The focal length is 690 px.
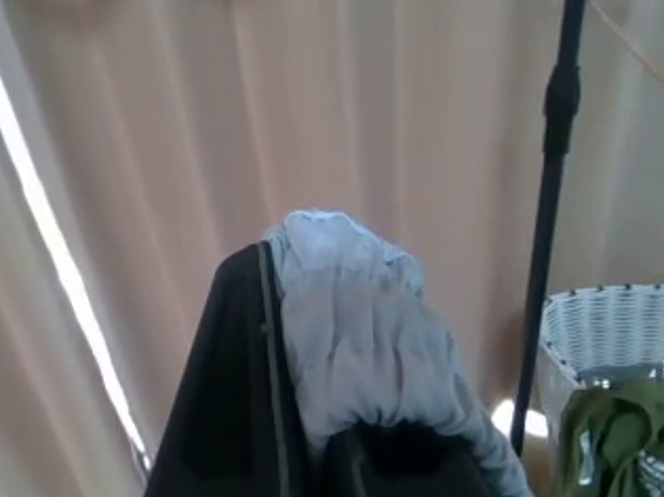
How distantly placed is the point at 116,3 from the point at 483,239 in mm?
625

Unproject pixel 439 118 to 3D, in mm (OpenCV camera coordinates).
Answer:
(136, -172, 961)

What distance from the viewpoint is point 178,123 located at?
791 mm

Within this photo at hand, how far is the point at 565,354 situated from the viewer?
103.8cm

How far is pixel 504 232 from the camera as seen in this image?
3.590 ft

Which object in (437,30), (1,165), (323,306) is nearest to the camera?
(323,306)

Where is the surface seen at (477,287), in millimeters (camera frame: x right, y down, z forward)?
(223, 62, 1138)

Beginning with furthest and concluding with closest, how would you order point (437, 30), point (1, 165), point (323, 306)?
point (437, 30), point (1, 165), point (323, 306)

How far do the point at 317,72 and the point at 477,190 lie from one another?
0.32 m

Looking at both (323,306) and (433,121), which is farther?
(433,121)

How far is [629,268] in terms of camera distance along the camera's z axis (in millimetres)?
1213

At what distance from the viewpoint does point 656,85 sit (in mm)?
1021

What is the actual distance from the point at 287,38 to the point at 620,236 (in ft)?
2.14

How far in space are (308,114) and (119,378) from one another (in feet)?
1.51

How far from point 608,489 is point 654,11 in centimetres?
59.1

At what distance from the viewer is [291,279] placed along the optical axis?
99mm

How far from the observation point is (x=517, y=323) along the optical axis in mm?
1214

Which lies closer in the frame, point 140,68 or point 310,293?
point 310,293

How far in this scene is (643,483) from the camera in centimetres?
77.0

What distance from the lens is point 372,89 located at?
0.87 m

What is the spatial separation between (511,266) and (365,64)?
45.6 centimetres

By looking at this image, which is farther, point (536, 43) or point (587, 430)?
point (536, 43)

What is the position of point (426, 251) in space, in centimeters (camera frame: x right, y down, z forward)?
(13.7, 0.5, 108.7)
